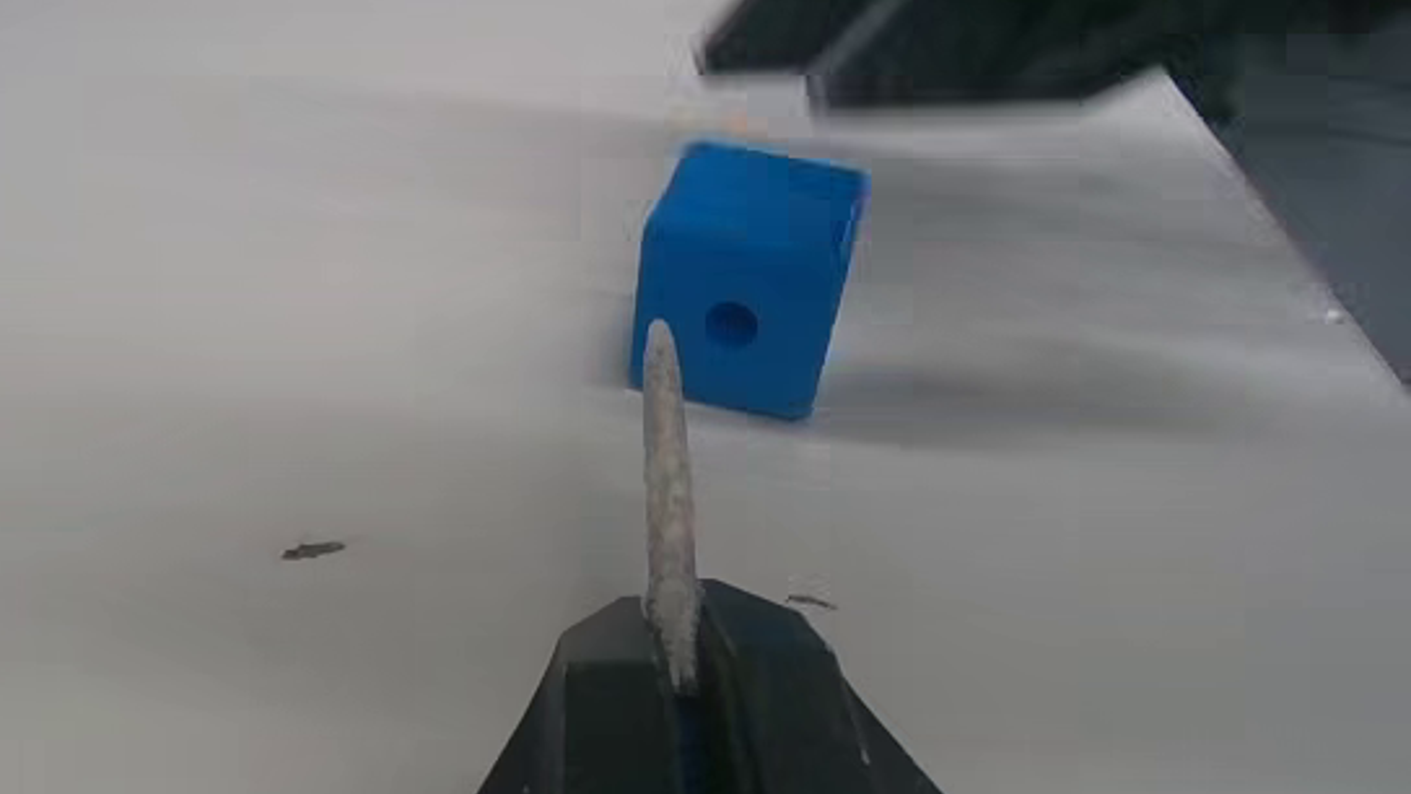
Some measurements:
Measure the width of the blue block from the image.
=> Around 2.8 centimetres
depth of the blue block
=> Around 14.1 centimetres
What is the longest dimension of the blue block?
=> Around 4.0 centimetres
